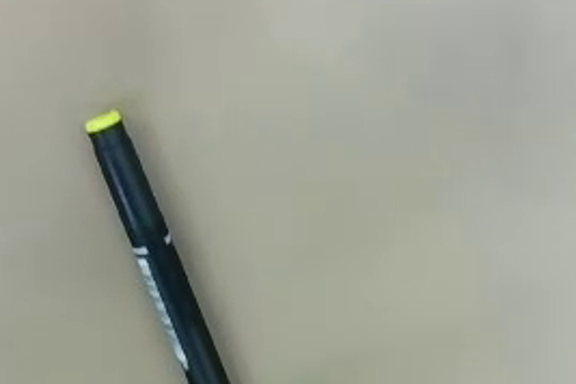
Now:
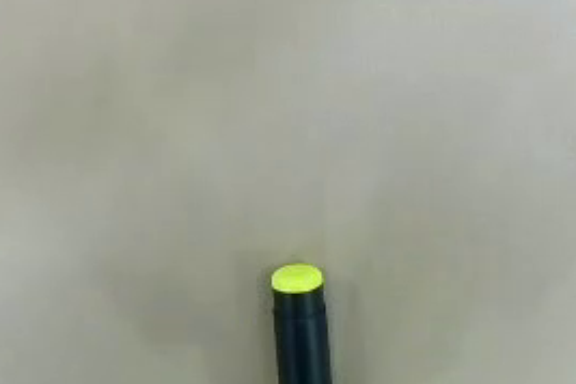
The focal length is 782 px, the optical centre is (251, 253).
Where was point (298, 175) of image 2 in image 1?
[160, 34]
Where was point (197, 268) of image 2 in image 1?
[91, 106]
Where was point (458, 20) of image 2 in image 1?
out of view
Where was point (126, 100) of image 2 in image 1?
out of view
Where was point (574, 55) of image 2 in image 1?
out of view
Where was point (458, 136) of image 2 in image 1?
[275, 2]
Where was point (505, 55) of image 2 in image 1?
out of view
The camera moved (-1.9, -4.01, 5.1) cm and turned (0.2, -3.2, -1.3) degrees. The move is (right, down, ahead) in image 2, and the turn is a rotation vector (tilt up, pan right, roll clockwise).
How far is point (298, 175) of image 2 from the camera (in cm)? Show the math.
Match in image 1: (160, 34)
Lens distortion: too large to triangulate
Depth: about 13.7 cm
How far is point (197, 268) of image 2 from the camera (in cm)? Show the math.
Match in image 1: (91, 106)
Lens distortion: small
Corrected for the turn = (91, 106) rotated by (-0.2, 3.2, 1.3) degrees = (139, 107)
Disparity in y = 107 - 268 = -161 px
Pixels from centre = 107 - 253 = -146 px
Depth = (focal length * move down - pixels from centre * move ahead) / disparity = (782 * (-4.01) - (-146) * 5.1) / (-161) = (-3135.82 - (-744.6)) / (-161) = -2391.22 / (-161) = 14.9 cm
